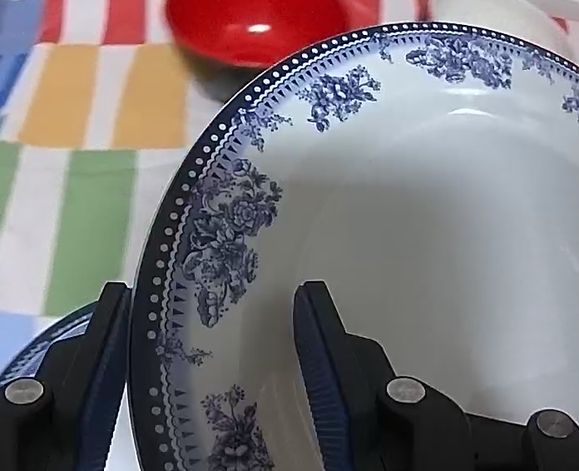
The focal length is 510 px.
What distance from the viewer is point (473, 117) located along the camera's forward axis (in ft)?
0.568

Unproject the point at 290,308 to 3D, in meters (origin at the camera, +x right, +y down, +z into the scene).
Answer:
(0.001, 0.018, 0.128)

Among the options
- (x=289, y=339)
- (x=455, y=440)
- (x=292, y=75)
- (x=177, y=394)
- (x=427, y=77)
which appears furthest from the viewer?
(x=427, y=77)

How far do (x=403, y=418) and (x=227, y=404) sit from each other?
0.045 metres

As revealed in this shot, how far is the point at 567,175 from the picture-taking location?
0.570 ft

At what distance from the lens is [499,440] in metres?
0.079

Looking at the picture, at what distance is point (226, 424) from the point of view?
105 millimetres

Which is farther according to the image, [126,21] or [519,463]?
[126,21]

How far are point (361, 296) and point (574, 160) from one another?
4.12 inches

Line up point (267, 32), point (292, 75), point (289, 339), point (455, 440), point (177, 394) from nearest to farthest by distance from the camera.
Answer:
1. point (455, 440)
2. point (177, 394)
3. point (289, 339)
4. point (292, 75)
5. point (267, 32)

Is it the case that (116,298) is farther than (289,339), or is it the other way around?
(289,339)

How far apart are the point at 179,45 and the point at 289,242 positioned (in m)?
0.166

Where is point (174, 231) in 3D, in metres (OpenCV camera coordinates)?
(-0.026, -0.001, 0.115)

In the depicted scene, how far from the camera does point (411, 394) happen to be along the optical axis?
0.271 feet

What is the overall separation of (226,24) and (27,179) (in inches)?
6.32

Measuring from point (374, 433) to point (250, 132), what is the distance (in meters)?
0.085

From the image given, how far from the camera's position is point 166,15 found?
0.862 ft

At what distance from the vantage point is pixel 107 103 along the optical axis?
0.976ft

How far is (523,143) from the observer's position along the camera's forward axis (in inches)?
6.88

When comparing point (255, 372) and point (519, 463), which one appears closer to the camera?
point (519, 463)

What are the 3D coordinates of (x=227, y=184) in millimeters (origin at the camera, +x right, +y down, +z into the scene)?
(-15, -13, 126)

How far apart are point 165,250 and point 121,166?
17.7cm

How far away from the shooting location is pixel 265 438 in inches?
4.32
